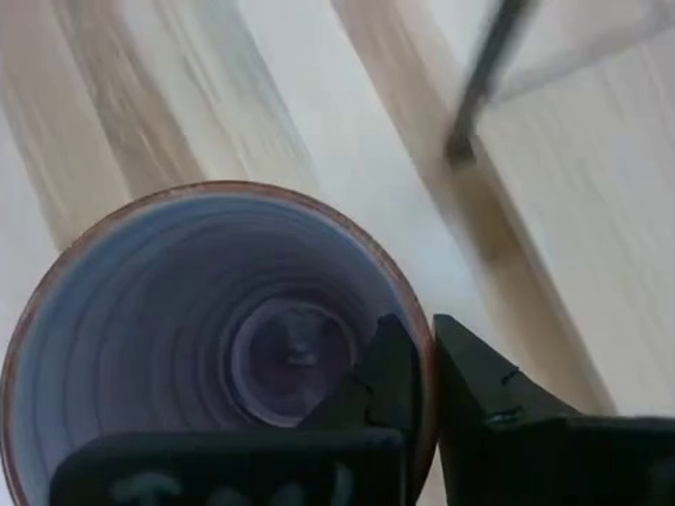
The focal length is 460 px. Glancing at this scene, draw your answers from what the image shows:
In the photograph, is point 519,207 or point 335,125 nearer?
point 519,207

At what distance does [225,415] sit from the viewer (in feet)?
0.50

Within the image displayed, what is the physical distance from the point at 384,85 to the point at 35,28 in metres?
0.19

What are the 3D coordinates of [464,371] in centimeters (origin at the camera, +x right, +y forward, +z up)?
(2.1, 7.4, -2.0)

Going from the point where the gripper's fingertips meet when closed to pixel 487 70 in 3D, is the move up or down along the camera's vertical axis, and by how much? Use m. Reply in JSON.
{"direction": "up", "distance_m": 0.076}

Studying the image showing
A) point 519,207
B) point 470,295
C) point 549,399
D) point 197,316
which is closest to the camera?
point 549,399

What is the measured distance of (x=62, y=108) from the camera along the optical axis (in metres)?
0.24

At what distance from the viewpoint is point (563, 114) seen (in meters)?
0.17

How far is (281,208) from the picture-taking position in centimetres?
10.3

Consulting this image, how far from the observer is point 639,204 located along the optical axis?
0.17 metres

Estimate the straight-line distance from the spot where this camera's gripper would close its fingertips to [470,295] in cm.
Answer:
11.4

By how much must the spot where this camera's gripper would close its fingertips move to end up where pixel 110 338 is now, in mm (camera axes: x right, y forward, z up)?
(-75, 10, -2)

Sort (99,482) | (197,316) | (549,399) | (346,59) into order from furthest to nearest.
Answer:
1. (346,59)
2. (197,316)
3. (549,399)
4. (99,482)

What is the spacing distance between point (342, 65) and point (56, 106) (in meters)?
0.15

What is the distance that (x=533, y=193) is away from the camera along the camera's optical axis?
0.558 ft

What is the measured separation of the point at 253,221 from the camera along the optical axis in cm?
11.1

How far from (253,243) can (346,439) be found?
0.09 metres

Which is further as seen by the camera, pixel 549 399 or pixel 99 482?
pixel 549 399

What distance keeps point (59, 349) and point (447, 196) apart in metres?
0.17

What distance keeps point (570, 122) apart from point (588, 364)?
9.3 centimetres

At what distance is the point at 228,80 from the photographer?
238 millimetres

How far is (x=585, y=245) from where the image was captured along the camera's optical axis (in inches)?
6.52

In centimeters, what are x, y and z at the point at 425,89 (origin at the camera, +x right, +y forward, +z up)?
(4.4, 22.7, 8.2)

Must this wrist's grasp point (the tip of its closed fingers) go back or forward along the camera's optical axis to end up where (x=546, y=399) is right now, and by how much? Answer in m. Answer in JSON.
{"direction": "back", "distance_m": 0.044}

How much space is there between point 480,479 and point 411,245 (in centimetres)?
15.9

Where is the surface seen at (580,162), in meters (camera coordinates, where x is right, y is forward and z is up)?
(0.094, 0.170, 0.035)

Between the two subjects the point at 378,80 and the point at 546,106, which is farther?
the point at 378,80
